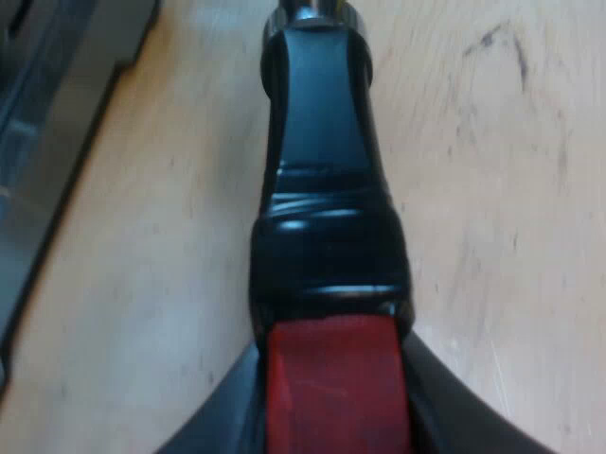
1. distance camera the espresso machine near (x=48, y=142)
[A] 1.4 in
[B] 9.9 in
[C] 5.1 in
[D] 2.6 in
[B]
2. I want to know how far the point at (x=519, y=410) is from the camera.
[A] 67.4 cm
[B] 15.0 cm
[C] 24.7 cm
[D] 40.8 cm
[C]
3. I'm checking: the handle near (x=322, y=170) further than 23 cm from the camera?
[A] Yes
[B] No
[B]
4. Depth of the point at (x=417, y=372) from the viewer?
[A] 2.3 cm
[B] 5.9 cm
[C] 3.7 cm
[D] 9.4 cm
[D]
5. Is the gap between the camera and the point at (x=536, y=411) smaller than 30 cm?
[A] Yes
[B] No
[A]
